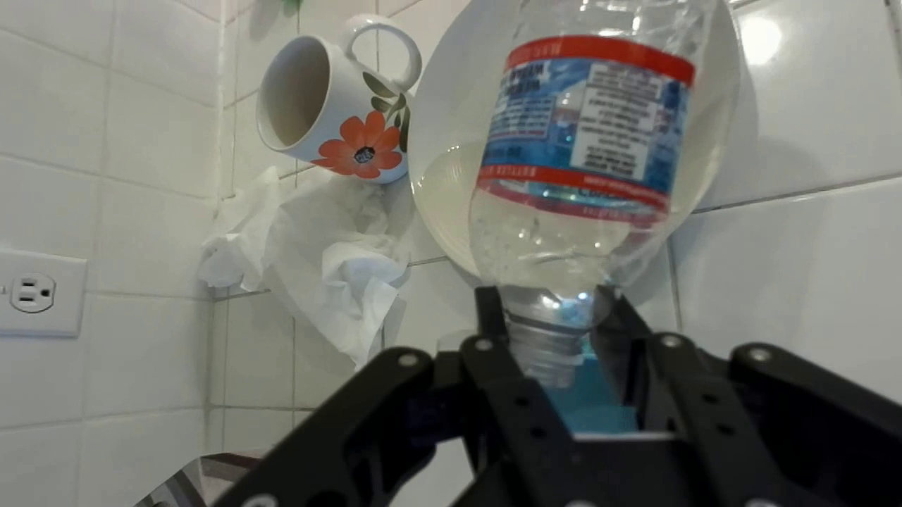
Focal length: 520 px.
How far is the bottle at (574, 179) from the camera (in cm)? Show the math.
True size ≈ 5.4 cm
Edges: (482, 159), (668, 200)
Apparent size = √((668 − 482)² + (200 − 159)²) = 190 px
Distance = focal length × true size ÷ apparent size = 520 × 5.4 ÷ 190 = 14.8 cm
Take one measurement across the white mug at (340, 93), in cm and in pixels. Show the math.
True size ≈ 10.7 cm
Edges: (262, 83), (409, 103)
Apparent size = √((409 − 262)² + (103 − 83)²) = 148 px
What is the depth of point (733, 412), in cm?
9.3
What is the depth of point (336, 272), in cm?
38.7
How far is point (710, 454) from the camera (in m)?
0.081
